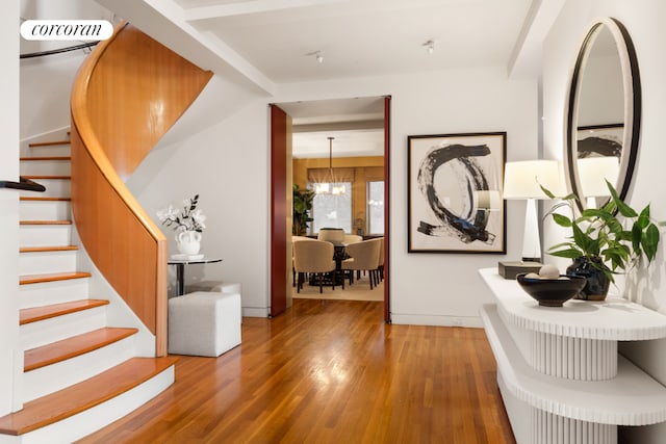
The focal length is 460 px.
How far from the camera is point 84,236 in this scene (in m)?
3.63

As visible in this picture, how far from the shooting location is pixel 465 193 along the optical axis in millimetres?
5098

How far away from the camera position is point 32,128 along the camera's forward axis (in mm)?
5430

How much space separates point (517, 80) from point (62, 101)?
528 centimetres

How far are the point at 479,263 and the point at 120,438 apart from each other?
387cm

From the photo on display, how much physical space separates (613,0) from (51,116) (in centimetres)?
577

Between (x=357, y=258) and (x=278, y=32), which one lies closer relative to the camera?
(x=278, y=32)

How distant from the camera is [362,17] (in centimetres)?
386

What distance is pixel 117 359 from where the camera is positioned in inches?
125

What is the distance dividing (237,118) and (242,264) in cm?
183

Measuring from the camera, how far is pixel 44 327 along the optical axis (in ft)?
9.68

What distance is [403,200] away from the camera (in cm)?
530

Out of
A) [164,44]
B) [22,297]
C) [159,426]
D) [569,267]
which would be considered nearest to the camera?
[569,267]

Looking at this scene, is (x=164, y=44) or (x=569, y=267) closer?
(x=569, y=267)

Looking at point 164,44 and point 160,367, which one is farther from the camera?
point 164,44

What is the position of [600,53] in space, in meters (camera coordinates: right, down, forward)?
(1.39, -0.87, 2.41)

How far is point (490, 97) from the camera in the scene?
5.07m

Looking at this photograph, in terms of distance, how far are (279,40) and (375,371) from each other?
309 cm

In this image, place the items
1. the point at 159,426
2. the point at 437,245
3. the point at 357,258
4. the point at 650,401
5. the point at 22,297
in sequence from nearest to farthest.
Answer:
the point at 650,401
the point at 159,426
the point at 22,297
the point at 437,245
the point at 357,258

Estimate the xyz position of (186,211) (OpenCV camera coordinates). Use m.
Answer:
(-1.52, -0.11, 4.82)

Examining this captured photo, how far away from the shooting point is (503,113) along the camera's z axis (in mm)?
5035

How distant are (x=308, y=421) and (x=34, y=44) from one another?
18.5ft

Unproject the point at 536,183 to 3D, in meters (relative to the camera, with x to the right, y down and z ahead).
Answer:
(1.34, -0.25, 3.06)
